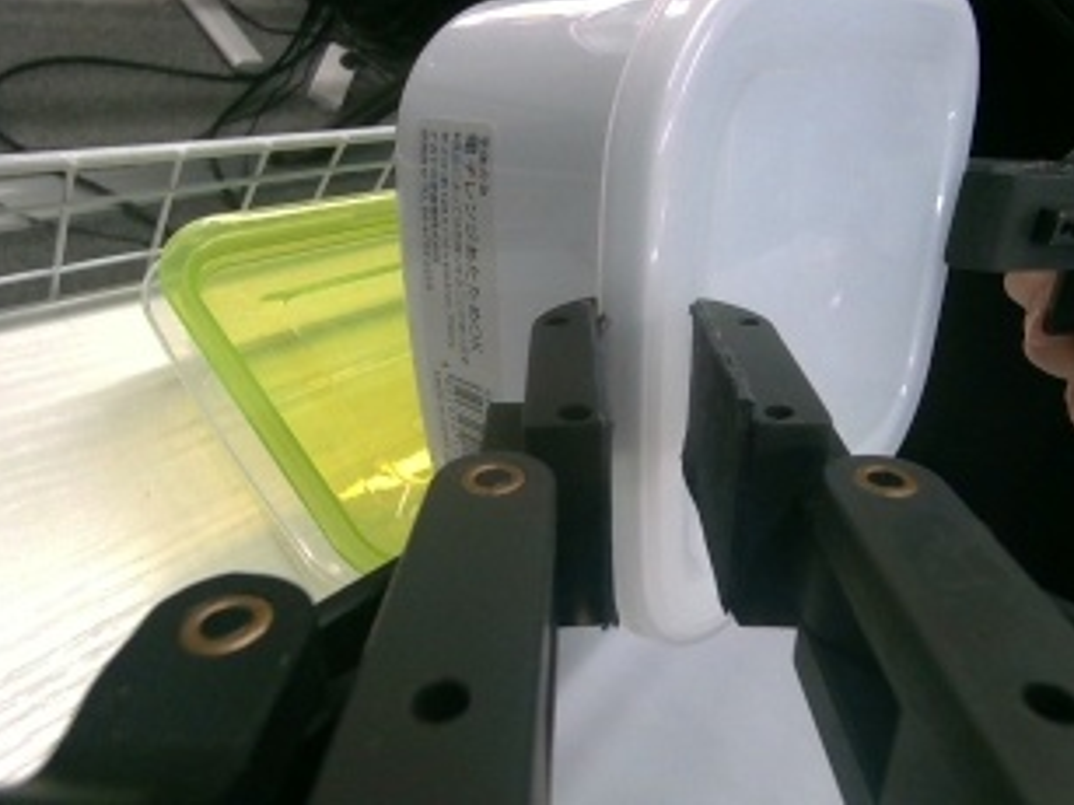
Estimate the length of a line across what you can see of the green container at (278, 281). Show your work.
Physical size ≈ 9.4 cm
Edge pixels: (266, 212), (313, 565)
Size in the image = √((313 − 266)² + (565 − 212)²) = 356 px
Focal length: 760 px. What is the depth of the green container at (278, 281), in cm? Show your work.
Distance = focal length × physical size / size in the image = 760 × 9.4 / 356 = 20.1 cm
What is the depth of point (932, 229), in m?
0.184
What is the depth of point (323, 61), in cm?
165.6
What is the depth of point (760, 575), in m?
0.085
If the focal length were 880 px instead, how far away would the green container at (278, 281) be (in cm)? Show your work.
Distance = focal length × physical size / size in the image = 880 × 9.4 / 356 = 23.2 cm
